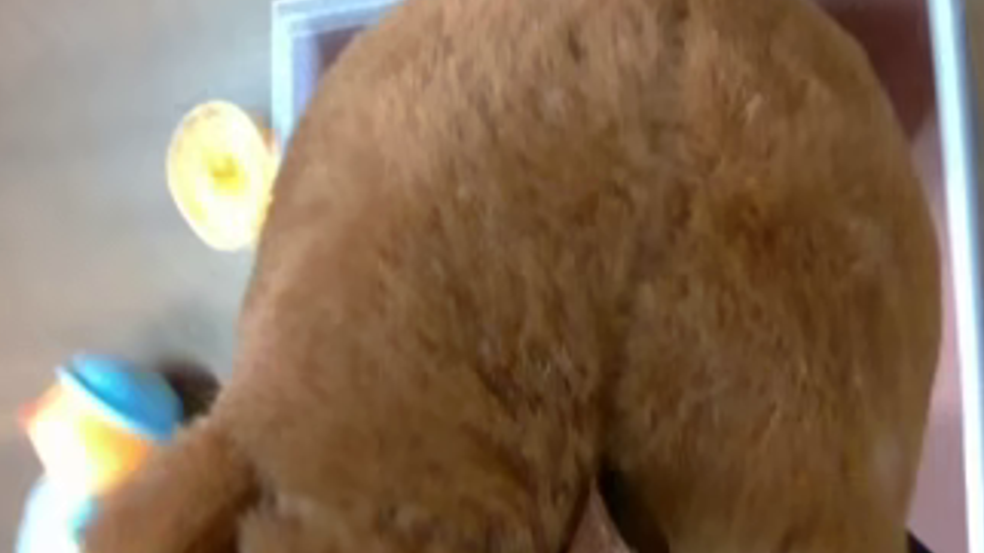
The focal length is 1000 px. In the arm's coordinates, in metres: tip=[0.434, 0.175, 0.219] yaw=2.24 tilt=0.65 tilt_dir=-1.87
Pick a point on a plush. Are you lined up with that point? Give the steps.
Plush: at (591, 310)
Spot straight below the gripper: (563, 500)
Offset right in the picture ≈ 0.012 m
Offset up in the picture ≈ 0.020 m
Picture right, in the arm's axes = (cos(yaw), sin(yaw)) = (cos(2.24), sin(2.24)) = (-0.620, 0.784)
Picture up, in the arm's axes = (-sin(yaw), cos(yaw)) = (-0.784, -0.620)
Move = offset right × picture right + offset up × picture up = 0.012 × (-0.620, 0.784) + 0.020 × (-0.784, -0.620) = (-0.023, -0.003) m
Target = tip + move = (0.434, 0.175) + (-0.023, -0.003) = (0.411, 0.172) m
Distance to move = √((-0.023)² + (-0.003)²) = 0.023 m
Lined up (within 0.02 m)? 0.023 ≥ 0.02, so no
